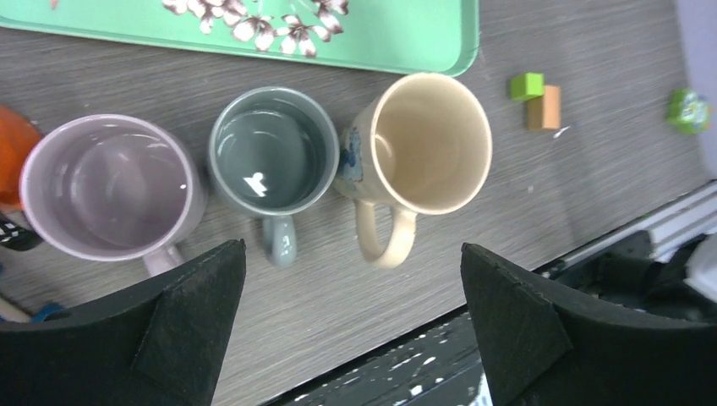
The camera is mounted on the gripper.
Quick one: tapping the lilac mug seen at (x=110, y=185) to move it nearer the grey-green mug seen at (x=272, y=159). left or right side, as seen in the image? Left
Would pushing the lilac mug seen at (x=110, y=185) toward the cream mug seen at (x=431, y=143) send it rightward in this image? Yes
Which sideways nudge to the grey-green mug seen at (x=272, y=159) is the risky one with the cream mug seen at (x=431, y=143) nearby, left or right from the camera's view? Right
